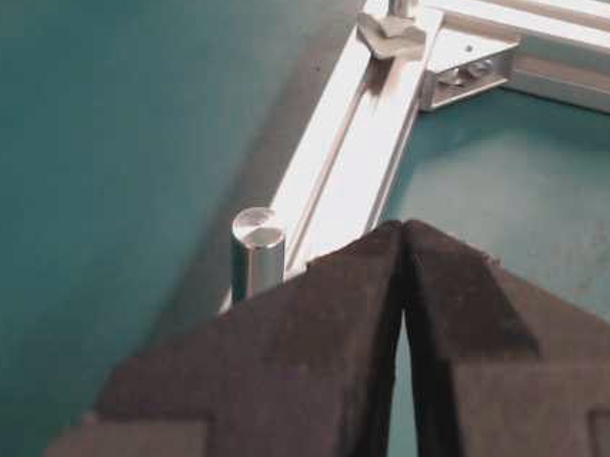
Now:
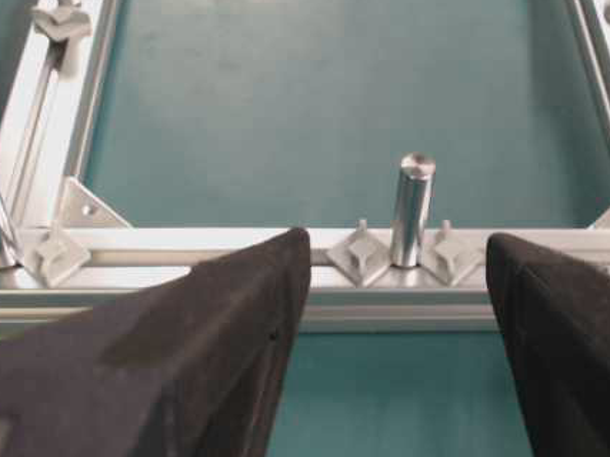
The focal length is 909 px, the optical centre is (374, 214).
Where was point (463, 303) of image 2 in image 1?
out of view
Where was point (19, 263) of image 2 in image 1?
out of view
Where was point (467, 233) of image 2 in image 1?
out of view
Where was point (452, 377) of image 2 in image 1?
out of view
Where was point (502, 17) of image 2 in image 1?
out of view
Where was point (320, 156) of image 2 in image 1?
out of view
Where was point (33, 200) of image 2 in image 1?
out of view
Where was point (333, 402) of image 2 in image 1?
out of view
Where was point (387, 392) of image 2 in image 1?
out of view
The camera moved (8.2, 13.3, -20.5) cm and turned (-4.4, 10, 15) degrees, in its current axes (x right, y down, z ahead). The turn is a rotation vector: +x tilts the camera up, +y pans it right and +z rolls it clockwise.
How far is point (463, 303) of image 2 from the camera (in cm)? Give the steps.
Same point in image 1: out of view, so can't triangulate
Depth ≈ 35.4 cm
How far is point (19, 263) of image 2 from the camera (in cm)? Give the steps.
Same point in image 1: out of view, so can't triangulate
Depth ≈ 33.7 cm
